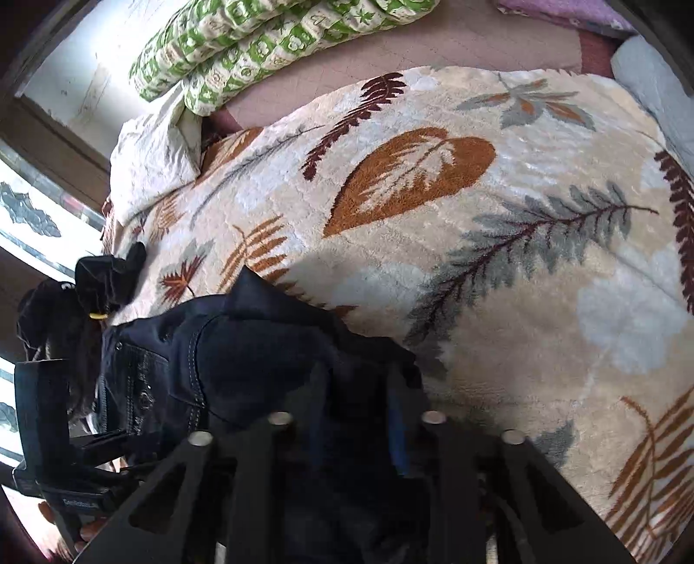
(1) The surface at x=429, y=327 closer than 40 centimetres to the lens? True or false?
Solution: true
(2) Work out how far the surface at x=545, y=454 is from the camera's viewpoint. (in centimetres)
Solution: approximately 9.9 centimetres
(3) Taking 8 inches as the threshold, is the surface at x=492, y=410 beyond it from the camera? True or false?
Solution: false
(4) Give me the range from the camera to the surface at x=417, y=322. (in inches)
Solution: approximately 6.5 inches
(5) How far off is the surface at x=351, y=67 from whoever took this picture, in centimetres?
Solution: approximately 28.8 centimetres
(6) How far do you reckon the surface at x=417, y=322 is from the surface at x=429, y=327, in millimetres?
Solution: approximately 9 millimetres
